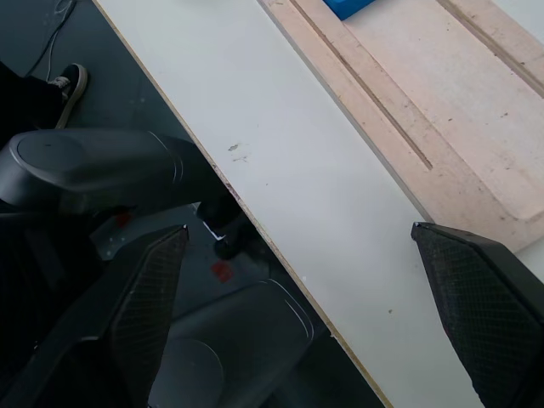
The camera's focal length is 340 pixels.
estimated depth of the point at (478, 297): 0.071 meters
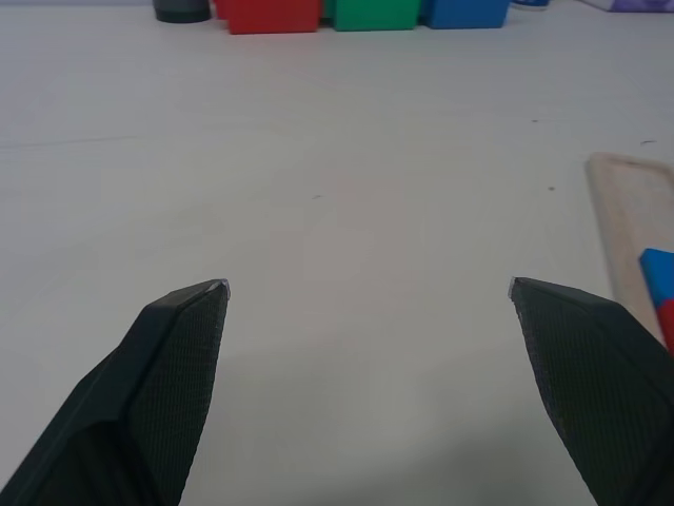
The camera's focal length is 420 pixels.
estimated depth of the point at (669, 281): 0.169 meters
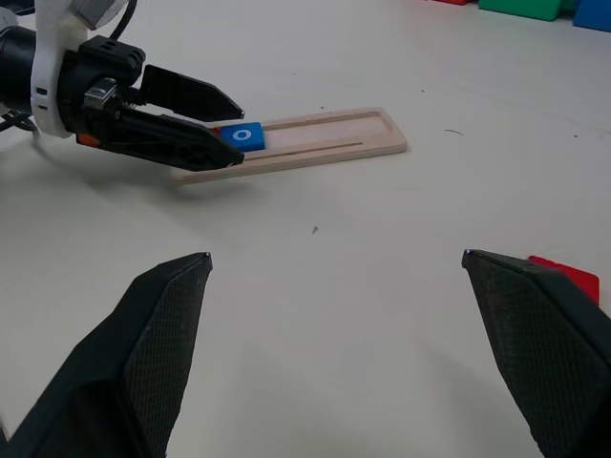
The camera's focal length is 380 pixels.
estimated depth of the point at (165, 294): 0.073 meters
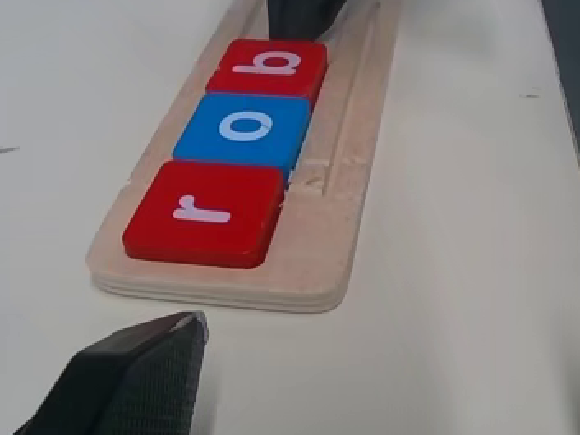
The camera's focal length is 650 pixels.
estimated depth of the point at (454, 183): 0.174 meters
